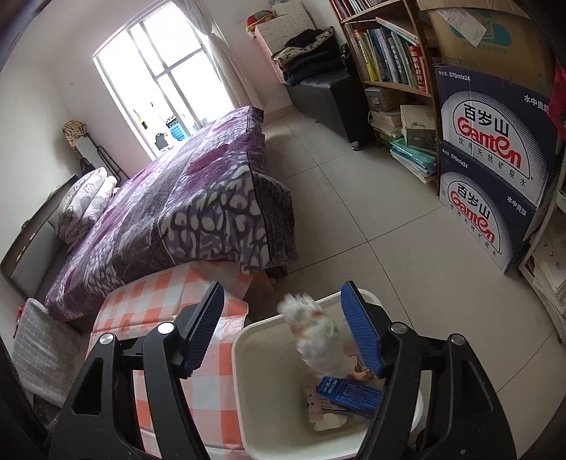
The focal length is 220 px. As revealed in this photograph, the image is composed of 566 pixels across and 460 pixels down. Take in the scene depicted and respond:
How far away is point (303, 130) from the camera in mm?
1583

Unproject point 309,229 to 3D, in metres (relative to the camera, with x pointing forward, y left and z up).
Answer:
(0.788, -0.095, 0.005)

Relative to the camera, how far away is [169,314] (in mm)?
385

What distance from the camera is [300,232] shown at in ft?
2.611

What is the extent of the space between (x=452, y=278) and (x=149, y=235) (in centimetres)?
82.6

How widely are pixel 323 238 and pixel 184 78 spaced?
2372mm

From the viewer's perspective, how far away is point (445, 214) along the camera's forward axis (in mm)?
574

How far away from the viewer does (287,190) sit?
522 mm

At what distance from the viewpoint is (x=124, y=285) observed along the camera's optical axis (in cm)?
55.0

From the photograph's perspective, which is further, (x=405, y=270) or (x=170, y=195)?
(x=170, y=195)

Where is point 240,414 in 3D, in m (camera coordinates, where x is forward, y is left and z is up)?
(0.205, 0.055, -0.239)

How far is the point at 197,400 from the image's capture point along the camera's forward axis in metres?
0.238

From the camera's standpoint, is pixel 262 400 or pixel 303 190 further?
pixel 303 190

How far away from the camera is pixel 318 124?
1.551 metres

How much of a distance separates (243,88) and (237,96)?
0.112 metres

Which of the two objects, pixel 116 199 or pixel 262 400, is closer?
pixel 262 400

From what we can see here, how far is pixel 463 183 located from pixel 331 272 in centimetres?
47.8

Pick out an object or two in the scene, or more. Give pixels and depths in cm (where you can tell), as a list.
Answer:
- bin (255,354): 31.2 cm
- blurred white wad (315,336)
- cartons (495,149)
- blue packet (350,393): 32.5 cm
